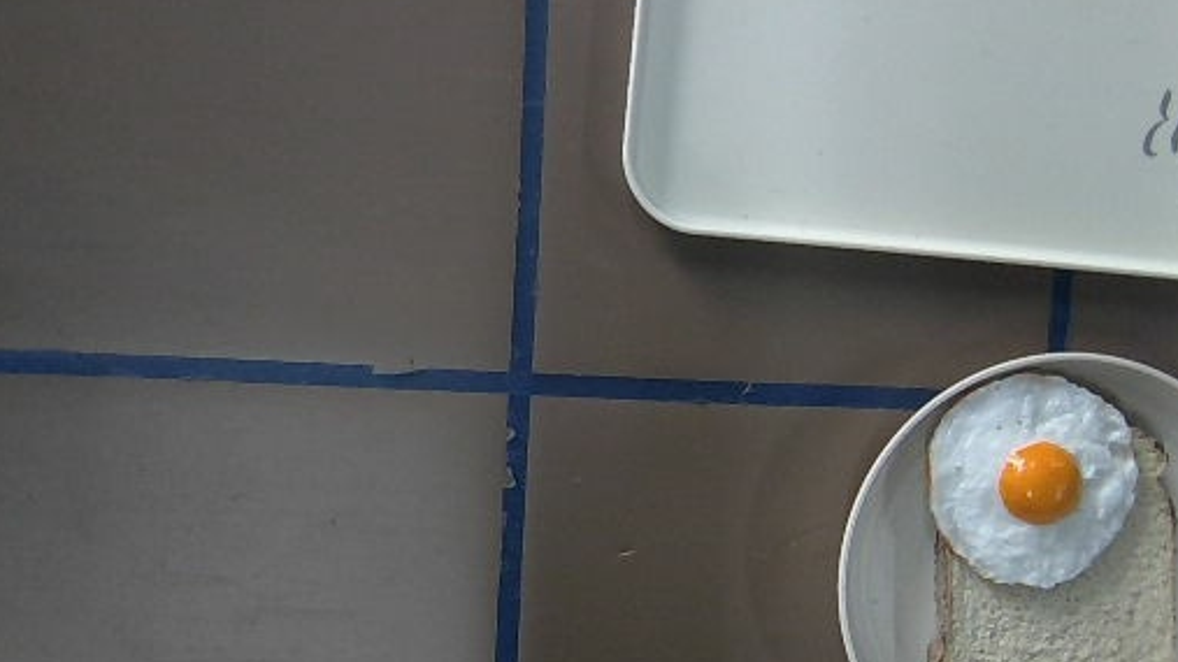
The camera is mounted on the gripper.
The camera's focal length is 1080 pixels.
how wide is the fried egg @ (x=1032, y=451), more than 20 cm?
No

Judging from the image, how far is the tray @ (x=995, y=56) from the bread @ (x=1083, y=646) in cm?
26.1 cm

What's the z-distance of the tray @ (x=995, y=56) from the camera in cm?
47.2 cm

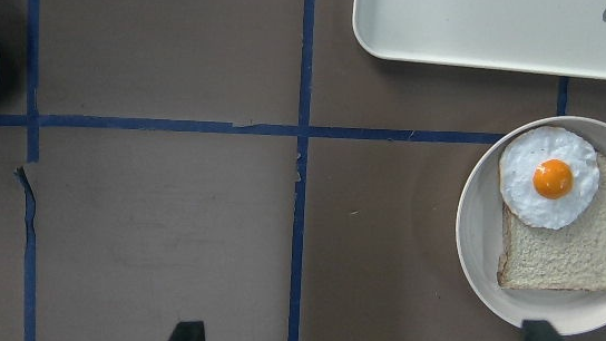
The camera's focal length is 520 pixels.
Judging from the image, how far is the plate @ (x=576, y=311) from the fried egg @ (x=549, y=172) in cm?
14.0 cm

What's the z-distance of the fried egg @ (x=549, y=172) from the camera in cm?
44.8 cm

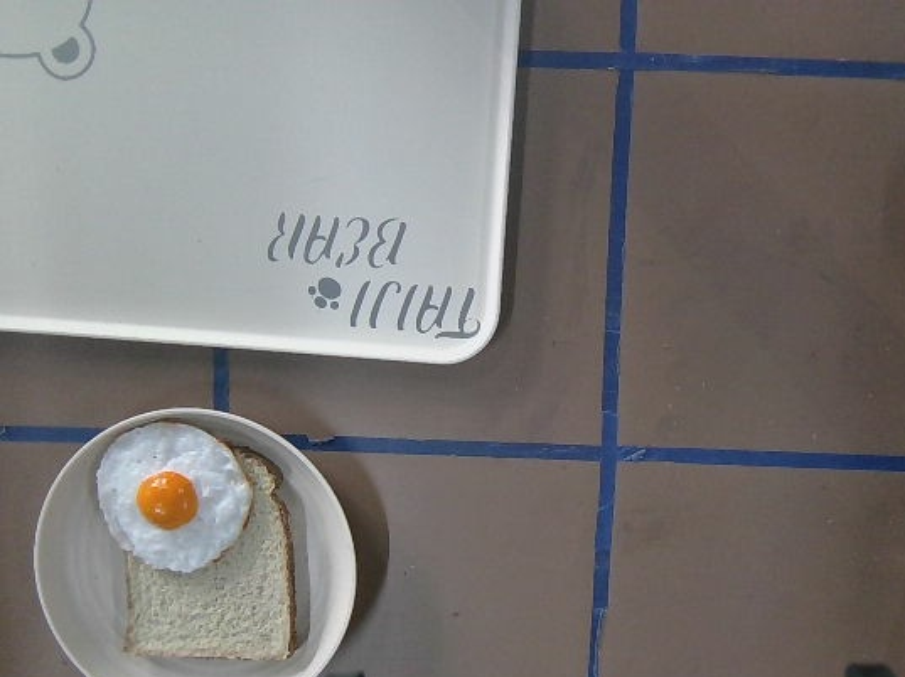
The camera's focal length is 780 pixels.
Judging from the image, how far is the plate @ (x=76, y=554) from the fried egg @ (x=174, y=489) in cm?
9.2 cm

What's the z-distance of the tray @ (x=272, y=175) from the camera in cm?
47.4 cm

